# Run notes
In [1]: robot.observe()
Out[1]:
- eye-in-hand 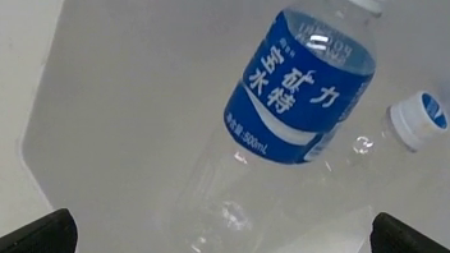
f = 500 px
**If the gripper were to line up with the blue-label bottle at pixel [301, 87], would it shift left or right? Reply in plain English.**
That's right.

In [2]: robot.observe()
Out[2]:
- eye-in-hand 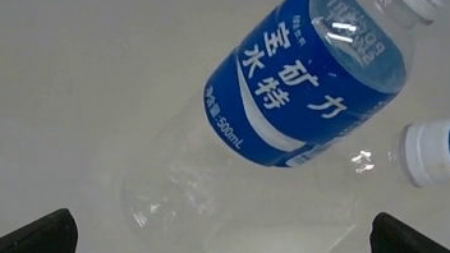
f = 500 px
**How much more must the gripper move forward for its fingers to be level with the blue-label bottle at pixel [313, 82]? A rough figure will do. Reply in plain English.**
Looks like 8 cm.

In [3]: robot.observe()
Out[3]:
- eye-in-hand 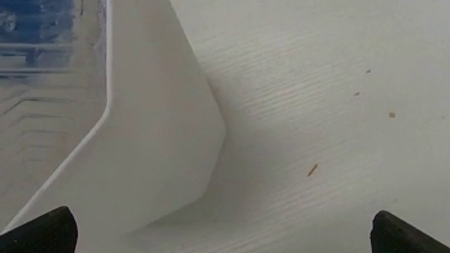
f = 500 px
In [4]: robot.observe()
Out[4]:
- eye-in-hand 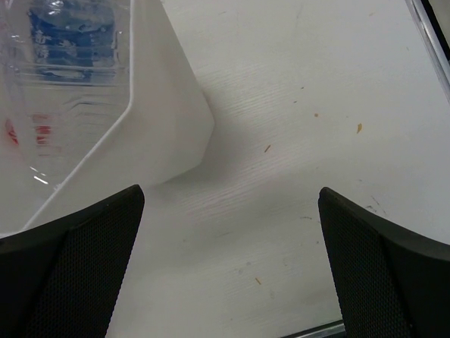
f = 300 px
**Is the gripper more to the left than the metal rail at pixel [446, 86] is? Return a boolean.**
true

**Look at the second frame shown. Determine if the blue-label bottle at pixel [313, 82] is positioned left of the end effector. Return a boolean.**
false

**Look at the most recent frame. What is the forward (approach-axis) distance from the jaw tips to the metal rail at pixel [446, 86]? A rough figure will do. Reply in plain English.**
Close to 25 cm.

